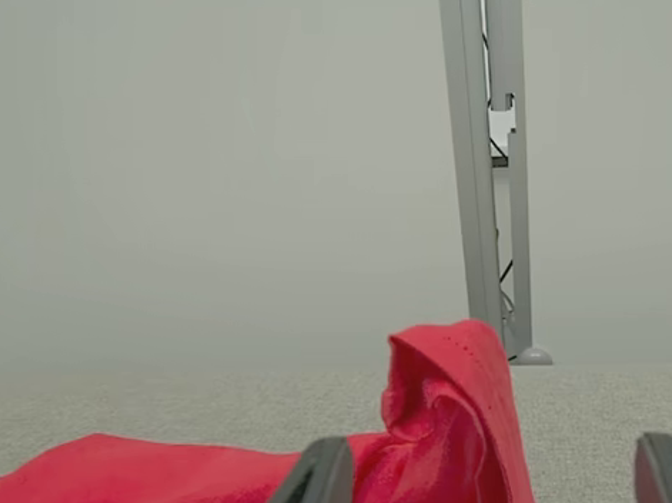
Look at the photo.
Say whether point [137, 317] is located less than 40 cm from the camera that shot this.
1. No 2. Yes
1.
At what distance from the camera does point [109, 80] appear?
1. 160.0 cm 2. 18.6 cm 3. 78.1 cm 4. 38.1 cm
3.
Kindly provide the distance between point [86, 255] and point [654, 113].
1. 14.3 cm 2. 125.7 cm 3. 60.9 cm 4. 29.5 cm
3.
how far away is point [137, 317] from point [109, 80]
1. 43.4 cm 2. 24.7 cm
2.
